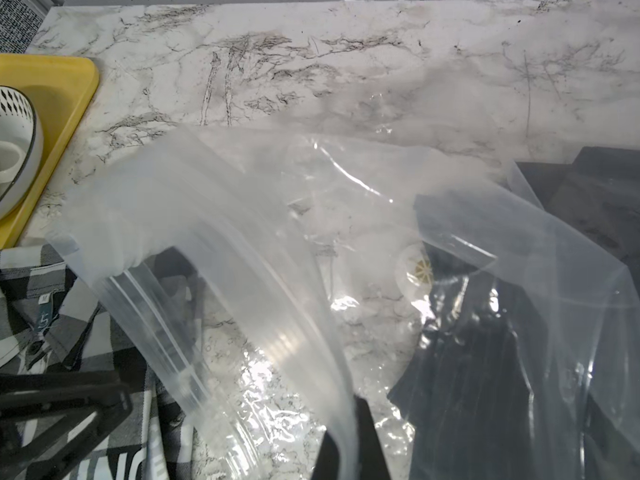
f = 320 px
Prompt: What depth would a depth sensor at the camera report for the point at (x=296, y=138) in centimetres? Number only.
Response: 36.4

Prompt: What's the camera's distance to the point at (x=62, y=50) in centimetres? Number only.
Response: 53.8

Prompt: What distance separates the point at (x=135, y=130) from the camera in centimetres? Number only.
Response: 43.7

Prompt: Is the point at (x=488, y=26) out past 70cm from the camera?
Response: no

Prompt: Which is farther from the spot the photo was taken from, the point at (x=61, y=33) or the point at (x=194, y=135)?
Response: point at (x=61, y=33)

